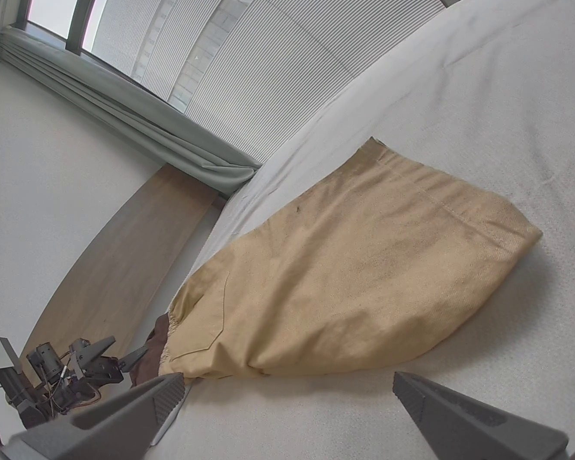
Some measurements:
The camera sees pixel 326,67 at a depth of 0.930 meters.
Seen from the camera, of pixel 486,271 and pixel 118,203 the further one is pixel 118,203.
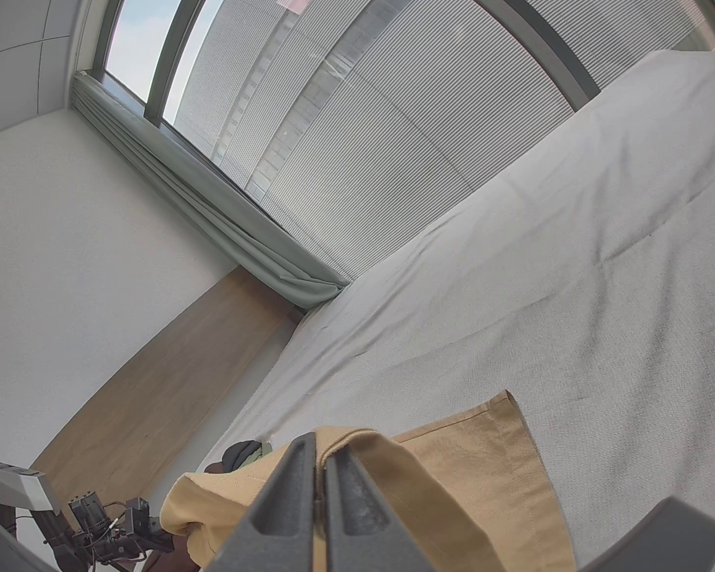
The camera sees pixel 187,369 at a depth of 0.866 meters.
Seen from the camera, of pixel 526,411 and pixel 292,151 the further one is pixel 292,151.
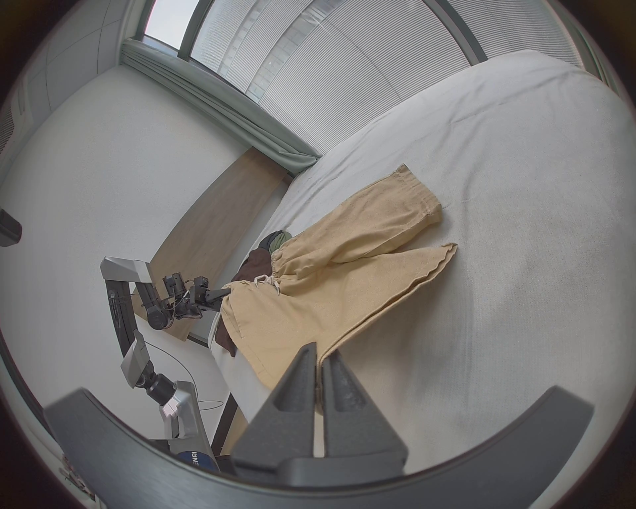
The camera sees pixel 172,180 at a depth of 0.867 meters.
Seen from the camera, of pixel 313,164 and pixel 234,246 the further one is pixel 313,164.
